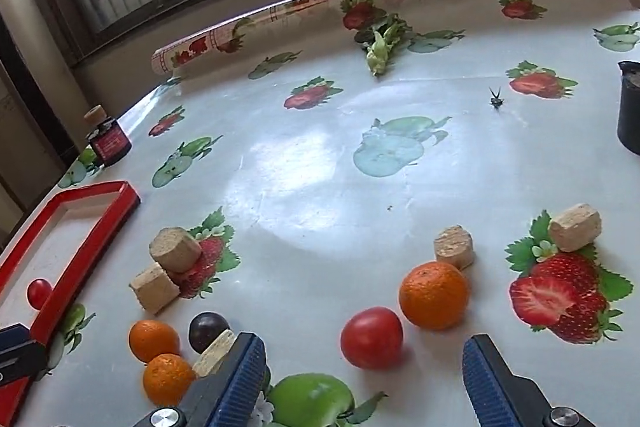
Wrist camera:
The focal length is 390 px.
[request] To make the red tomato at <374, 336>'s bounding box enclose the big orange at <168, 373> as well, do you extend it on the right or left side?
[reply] left
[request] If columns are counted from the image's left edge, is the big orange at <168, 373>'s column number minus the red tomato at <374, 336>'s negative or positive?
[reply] negative
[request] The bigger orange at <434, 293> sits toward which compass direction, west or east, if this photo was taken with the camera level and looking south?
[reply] west
